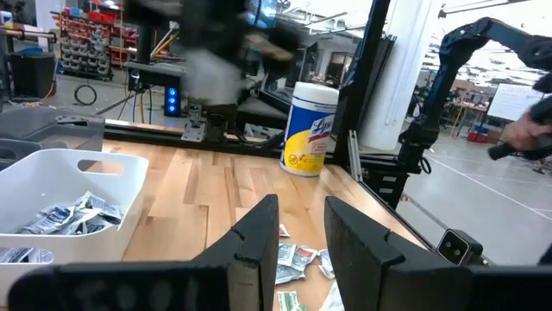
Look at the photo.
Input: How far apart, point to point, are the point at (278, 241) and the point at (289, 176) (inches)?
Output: 20.9 inches
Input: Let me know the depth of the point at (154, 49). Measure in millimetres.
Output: 1026 millimetres
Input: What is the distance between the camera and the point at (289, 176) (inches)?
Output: 24.6 inches
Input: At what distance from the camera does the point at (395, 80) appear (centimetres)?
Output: 348.4 centimetres
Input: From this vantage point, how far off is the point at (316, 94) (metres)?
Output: 0.593 metres
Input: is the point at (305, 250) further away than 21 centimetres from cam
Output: Yes
